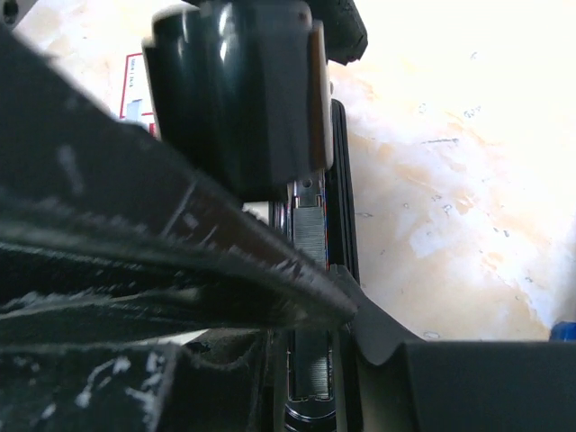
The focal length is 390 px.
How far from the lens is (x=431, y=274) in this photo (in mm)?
165

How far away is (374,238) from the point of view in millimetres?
176

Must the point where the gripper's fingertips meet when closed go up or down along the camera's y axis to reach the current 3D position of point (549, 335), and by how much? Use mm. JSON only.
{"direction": "down", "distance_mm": 27}

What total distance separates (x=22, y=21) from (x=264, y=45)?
27.7 cm

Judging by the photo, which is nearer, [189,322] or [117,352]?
[117,352]

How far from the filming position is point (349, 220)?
0.159 metres

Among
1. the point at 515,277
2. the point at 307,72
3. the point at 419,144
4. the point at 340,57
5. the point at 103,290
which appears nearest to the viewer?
the point at 103,290

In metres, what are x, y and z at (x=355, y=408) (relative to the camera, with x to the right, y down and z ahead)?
(0.010, 0.029, 0.058)

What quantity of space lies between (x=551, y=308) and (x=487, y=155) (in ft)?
0.251

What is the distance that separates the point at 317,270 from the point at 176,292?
2.4 cm

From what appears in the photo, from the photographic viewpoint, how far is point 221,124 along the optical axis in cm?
7.9

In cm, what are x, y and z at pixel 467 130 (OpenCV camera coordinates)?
(9.1, -4.4, 19.0)

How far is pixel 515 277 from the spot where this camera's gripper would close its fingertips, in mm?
88

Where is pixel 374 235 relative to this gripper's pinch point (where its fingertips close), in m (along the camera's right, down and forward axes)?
(0.030, -0.013, 0.028)

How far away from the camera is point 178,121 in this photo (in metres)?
0.081

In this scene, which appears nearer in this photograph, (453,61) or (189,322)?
(189,322)

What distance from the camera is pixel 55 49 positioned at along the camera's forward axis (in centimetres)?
25.8

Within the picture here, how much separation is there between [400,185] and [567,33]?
13.7cm

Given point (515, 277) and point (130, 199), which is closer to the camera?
point (130, 199)

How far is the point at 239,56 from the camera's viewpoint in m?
0.075

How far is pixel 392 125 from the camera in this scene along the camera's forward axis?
0.198 metres

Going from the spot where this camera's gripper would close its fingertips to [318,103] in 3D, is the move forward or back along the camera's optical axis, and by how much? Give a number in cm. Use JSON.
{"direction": "back", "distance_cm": 6.2}

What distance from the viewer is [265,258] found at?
58 millimetres

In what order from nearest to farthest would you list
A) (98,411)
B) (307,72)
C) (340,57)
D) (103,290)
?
(98,411) → (103,290) → (307,72) → (340,57)

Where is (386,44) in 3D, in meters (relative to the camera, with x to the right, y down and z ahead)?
(0.057, -0.099, 0.219)

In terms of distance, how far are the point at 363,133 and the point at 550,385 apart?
0.585ft
